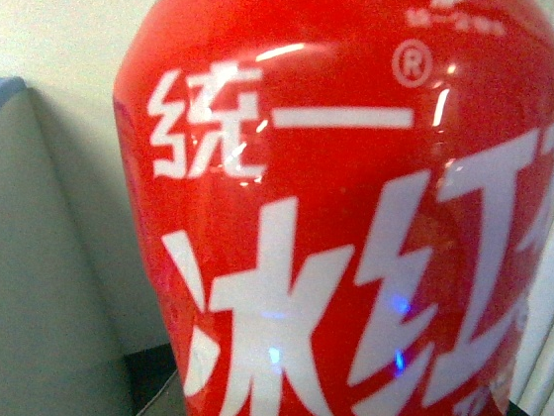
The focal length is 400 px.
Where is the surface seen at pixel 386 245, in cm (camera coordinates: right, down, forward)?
(1.7, 0.6, 6.2)

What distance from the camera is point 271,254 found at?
6.2 cm

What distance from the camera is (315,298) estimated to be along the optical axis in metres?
0.062

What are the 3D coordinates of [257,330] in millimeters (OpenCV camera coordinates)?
(-3, 20, 64)

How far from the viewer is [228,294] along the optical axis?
6.5 centimetres

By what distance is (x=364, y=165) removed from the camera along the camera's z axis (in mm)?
61

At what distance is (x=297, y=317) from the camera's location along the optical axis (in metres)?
0.063

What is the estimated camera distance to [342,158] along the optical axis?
0.061 m

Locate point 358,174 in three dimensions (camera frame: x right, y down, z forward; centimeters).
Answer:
(1.3, -0.5, 6.1)

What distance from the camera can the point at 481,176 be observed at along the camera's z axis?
0.066m

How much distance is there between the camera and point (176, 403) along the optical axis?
0.070 meters

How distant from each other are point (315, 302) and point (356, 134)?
0.027m

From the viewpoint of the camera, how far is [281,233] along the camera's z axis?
6.2 cm
